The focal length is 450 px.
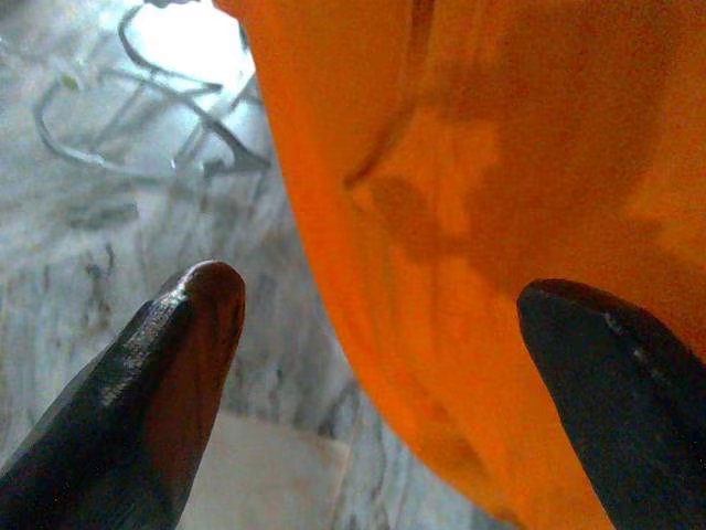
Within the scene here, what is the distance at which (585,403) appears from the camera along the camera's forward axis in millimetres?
76

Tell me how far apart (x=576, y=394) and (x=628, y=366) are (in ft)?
0.055

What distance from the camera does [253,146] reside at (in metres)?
1.109

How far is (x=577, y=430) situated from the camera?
79 mm

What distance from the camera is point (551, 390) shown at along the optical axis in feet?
0.290

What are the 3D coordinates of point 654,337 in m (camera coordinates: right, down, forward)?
(0.044, 0.011, 0.065)

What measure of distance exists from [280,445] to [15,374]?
0.524 m

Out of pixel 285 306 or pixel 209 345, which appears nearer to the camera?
pixel 209 345

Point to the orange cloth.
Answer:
[473,199]

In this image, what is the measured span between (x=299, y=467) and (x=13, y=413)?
51.9 centimetres

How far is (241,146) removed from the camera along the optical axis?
0.949 meters

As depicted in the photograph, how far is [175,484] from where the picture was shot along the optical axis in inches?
2.65

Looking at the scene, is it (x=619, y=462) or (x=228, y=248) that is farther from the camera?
(x=228, y=248)

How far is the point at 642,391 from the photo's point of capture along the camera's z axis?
0.062 metres

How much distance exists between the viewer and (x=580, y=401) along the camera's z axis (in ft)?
0.254

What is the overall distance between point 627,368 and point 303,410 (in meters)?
0.723

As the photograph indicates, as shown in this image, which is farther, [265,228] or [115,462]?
[265,228]

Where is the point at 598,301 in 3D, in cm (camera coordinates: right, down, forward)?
(4.2, 0.7, 7.7)
